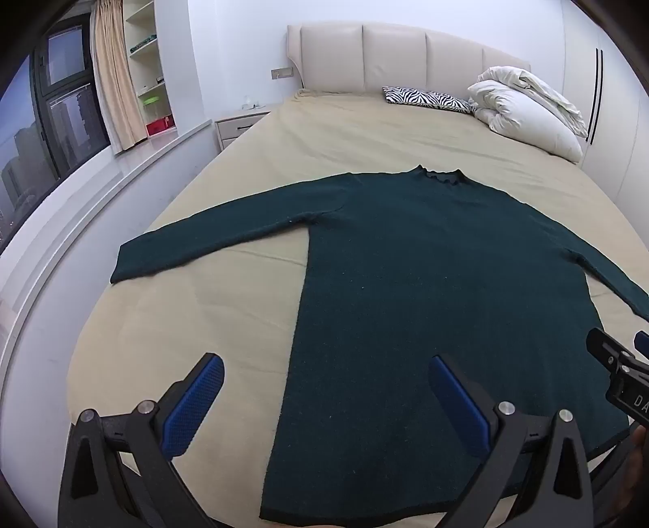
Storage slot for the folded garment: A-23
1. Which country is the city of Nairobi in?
Nairobi is in Kenya.
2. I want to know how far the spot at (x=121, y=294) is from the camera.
Approximately 240 millimeters
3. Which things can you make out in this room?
Bed, dark green top, white quilt, zebra-striped item, headboard, nightstand, window, curtain, shelves, cabinet
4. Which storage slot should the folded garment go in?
The folded garment should go in slot A-23.
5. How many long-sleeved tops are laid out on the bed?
There is one long-sleeved top on the bed.
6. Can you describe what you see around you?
I'm looking at a bedroom with a large bed covered in a beige sheet, and a dark green long-sleeved top is spread out flat on it. A folded white quilt and a zebra-striped item lie near the padded headboard. There is a window with a curtain and some shelves on the left, and pale cabinet doors on the right.
